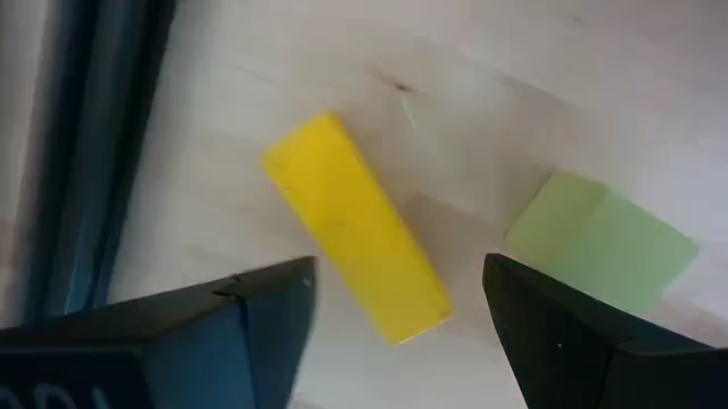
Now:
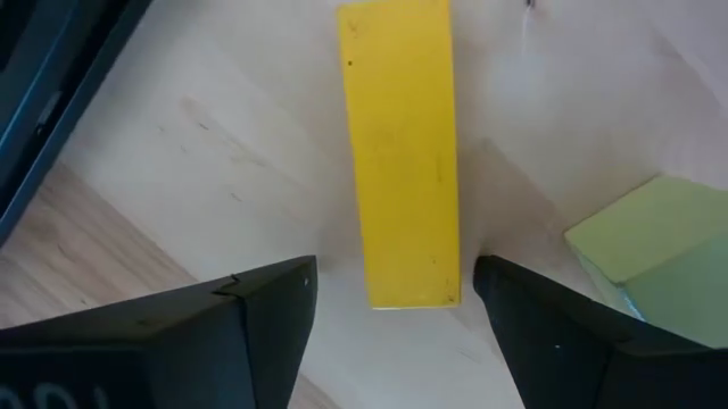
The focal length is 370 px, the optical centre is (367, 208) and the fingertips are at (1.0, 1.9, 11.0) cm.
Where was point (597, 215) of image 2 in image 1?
[522, 213]
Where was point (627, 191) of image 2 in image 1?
[537, 188]
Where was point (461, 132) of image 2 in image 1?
[393, 193]
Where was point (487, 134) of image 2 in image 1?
[413, 189]
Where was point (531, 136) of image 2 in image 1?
[446, 178]
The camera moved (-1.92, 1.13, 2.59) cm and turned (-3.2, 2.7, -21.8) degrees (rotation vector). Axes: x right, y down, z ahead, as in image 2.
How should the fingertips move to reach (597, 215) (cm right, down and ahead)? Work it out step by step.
Same point in image 1: (522, 213)
Lens distortion: small
With the camera's turn undone = (522, 213) rotated by (3.2, -2.7, 21.8) degrees = (493, 246)
Parallax in x = 493 - 597 = -104 px
Pixels from centre = 493 - 367 = 126 px
Depth = (focal length * move right - pixels from centre * move ahead) / parallax = (370 * (-1.92) - 126 * 2.59) / (-104) = (-710.4 - 326.34) / (-104) = -1036.74 / (-104) = 10.0 cm
Right of the camera = (x - centre x) * depth / focal length = (597 - 367) * 10.0 / 370 = 6.2 cm
Down from the camera = (y - centre y) * depth / focal length = (215 - 208) * 10.0 / 370 = 0.2 cm
From the fingertips = (right, down, depth) - fingertips = (6.2, 0.2, 10.0) - (1.0, 1.9, 11.0) = (5.2, -1.7, -1.0) cm
If I closed now, would that point be between the fingertips? no
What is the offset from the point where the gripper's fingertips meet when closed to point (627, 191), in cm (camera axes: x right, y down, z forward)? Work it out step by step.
Same point in image 1: (537, 188)
Lens distortion: small
With the camera's turn undone = (537, 188) rotated by (3.2, -2.7, 21.8) degrees = (516, 228)
Parallax in x = 516 - 627 = -111 px
Pixels from centre = 516 - 367 = 149 px
Depth = (focal length * move right - pixels from centre * move ahead) / parallax = (370 * (-1.92) - 149 * 2.59) / (-111) = (-710.4 - 385.91) / (-111) = -1096.31 / (-111) = 9.9 cm
Right of the camera = (x - centre x) * depth / focal length = (627 - 367) * 9.9 / 370 = 7.0 cm
Down from the camera = (y - centre y) * depth / focal length = (191 - 208) * 9.9 / 370 = -0.5 cm
From the fingertips = (right, down, depth) - fingertips = (7.0, -0.5, 9.9) - (1.0, 1.9, 11.0) = (6.0, -2.4, -1.1) cm
If I closed now, would that point be between the fingertips? no
